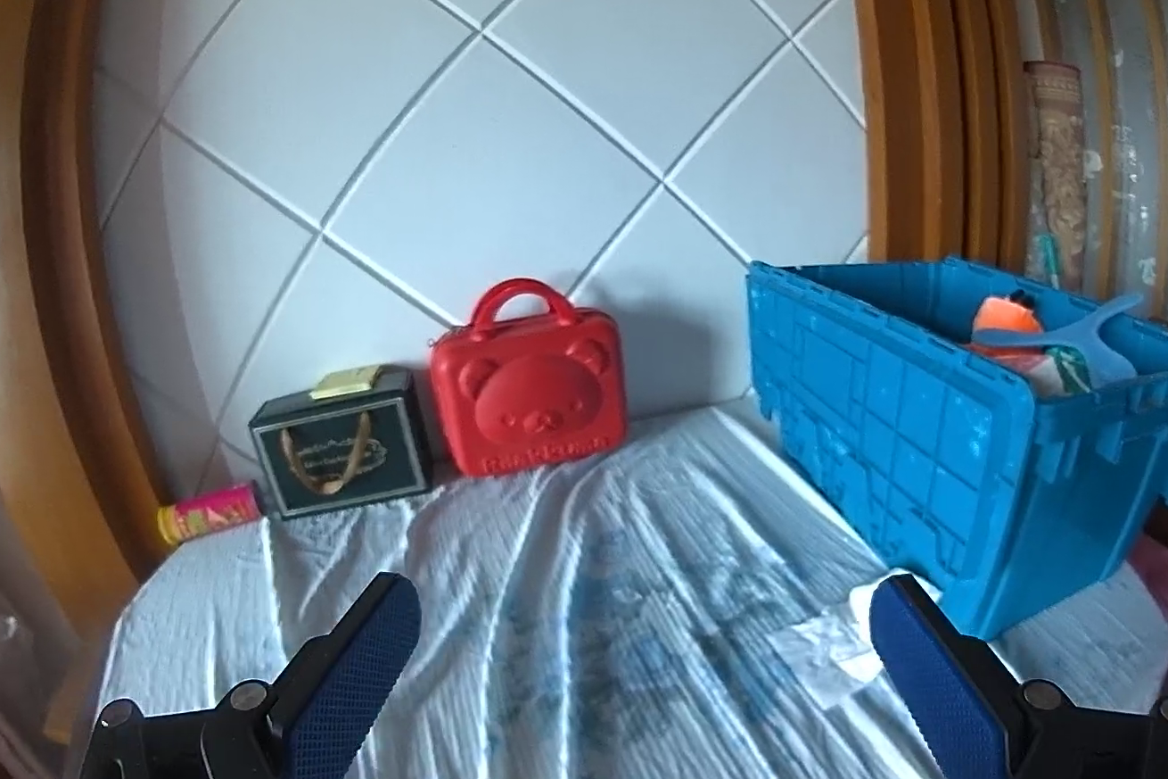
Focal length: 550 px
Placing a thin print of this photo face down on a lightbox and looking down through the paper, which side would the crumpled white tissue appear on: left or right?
Left
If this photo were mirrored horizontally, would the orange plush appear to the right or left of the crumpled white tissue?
Left
